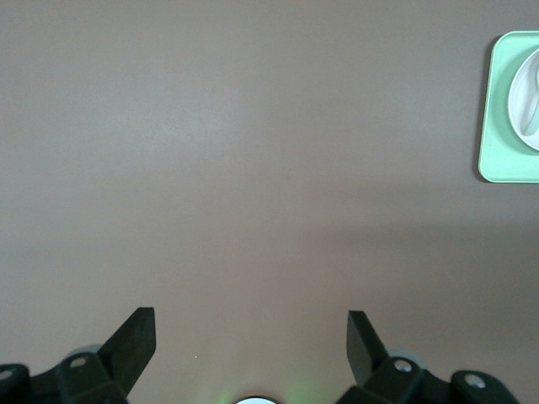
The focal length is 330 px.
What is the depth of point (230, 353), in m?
0.691
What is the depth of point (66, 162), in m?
0.639
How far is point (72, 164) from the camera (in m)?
0.639
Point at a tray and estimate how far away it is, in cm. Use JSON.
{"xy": [505, 164], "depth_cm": 61.2}
